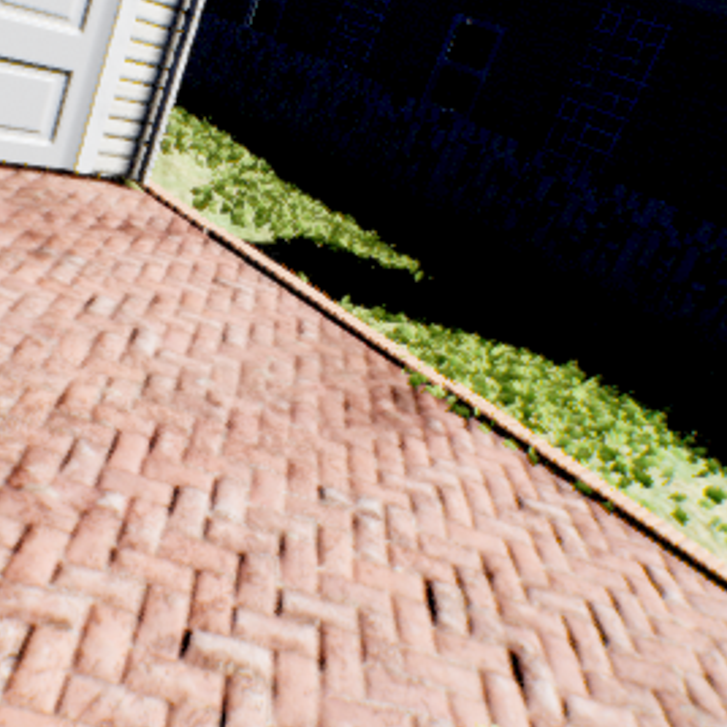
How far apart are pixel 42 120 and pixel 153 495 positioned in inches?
166

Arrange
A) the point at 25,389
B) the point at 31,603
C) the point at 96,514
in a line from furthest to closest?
the point at 25,389
the point at 96,514
the point at 31,603

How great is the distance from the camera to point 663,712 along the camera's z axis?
3890mm

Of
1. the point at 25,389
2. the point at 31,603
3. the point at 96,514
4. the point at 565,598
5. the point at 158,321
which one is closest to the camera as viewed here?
the point at 31,603

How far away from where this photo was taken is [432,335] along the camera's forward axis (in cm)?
685

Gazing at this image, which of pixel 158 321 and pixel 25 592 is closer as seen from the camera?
pixel 25 592

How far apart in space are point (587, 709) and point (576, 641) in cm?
42

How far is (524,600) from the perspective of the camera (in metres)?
4.19

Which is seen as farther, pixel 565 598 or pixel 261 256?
pixel 261 256

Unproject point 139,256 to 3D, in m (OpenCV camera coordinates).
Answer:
(-1.65, -0.79, 6.09)

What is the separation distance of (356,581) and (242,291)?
303 centimetres

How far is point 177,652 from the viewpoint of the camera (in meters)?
2.96

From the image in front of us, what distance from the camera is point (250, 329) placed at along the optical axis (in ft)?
18.7

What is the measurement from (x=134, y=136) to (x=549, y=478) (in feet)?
14.6

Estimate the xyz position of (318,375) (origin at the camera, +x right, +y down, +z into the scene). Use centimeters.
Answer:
(-31, 6, 549)

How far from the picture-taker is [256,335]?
5.66 m

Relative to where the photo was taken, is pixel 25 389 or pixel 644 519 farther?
pixel 644 519

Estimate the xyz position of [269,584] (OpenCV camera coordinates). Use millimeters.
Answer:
(-393, 854, 3489)

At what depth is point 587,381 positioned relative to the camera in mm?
7285

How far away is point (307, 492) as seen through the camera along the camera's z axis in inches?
166

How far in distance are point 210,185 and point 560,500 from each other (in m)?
4.70

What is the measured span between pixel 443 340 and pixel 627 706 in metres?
3.41

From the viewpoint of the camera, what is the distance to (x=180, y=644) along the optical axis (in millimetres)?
3001
